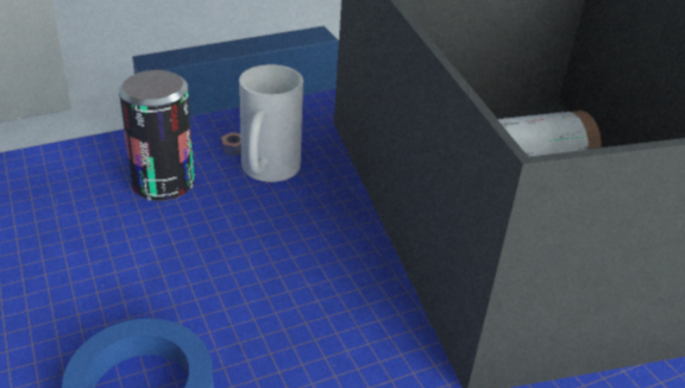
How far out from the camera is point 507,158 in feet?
1.527

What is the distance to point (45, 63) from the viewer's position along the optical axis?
2186 millimetres

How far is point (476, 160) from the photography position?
509 mm

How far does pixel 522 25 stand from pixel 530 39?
0.025m

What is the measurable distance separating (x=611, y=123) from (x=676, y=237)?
344mm

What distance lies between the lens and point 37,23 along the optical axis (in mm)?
2103

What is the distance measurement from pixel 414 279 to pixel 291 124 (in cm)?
20.6

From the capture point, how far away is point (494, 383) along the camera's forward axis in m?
0.581

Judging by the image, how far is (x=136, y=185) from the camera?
73.5 centimetres

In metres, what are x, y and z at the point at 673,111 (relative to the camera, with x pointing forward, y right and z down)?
(0.748, 0.328, -0.083)

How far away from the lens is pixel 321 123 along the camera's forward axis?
34.68 inches

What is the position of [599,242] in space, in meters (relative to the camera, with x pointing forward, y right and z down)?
(0.510, 0.173, 0.032)

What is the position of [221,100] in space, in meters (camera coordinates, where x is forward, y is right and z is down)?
(2.211, -0.370, -0.286)

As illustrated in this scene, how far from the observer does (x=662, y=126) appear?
0.766 meters

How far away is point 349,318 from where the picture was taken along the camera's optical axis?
636 millimetres

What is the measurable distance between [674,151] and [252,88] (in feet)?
1.425
